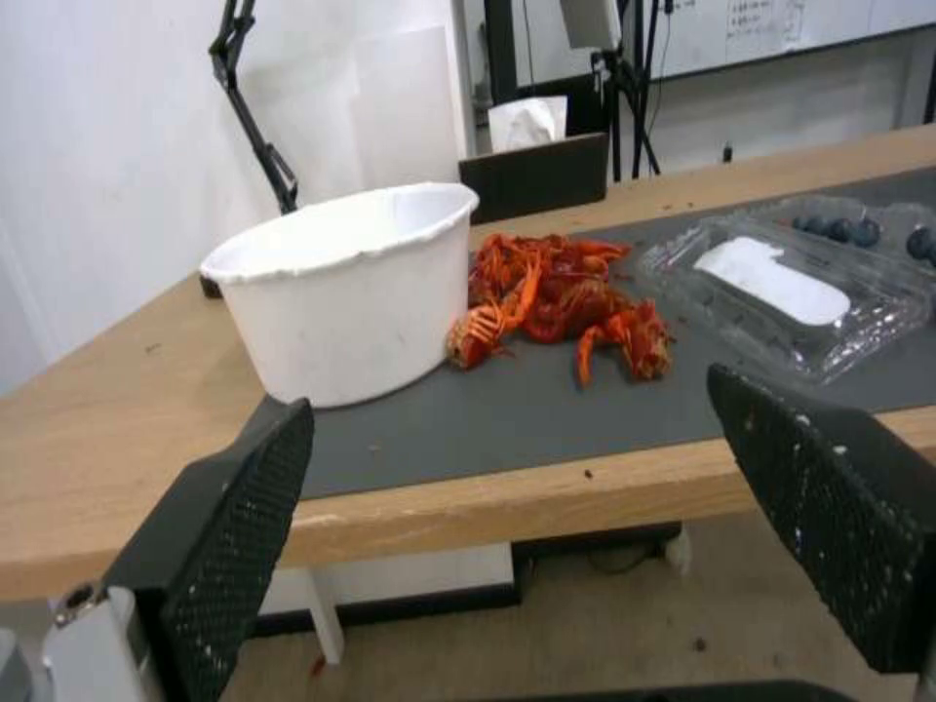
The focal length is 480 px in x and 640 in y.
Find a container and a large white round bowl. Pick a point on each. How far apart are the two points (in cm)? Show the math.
Container: at (858, 227), depth ≈ 41.6 cm
Large white round bowl: at (346, 286), depth ≈ 31.7 cm
Gap across the image ≈ 43.0 cm
Depth gap = 41.6 - 31.7 = 9.9 cm
Distance = √(gap across the image² + depth gap²) = √(43.0² + 9.9²) = 44.1 cm
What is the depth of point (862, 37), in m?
2.45
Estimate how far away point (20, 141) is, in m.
0.82
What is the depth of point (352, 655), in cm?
114.4
